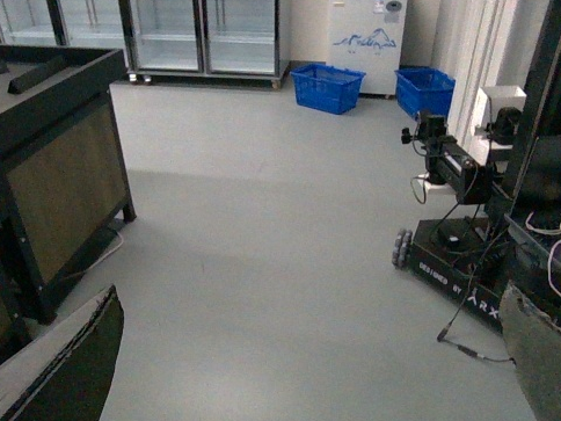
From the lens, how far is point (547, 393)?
89mm

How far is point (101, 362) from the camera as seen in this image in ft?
0.301

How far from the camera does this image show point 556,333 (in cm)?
8.5

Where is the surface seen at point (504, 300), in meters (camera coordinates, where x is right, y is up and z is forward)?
(0.048, -0.019, 0.102)

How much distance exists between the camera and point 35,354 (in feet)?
0.242

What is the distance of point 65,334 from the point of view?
80 millimetres

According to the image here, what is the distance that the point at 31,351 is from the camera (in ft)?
0.241

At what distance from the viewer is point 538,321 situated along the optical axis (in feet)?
0.295

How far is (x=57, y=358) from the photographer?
0.252 feet

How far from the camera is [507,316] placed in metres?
0.100
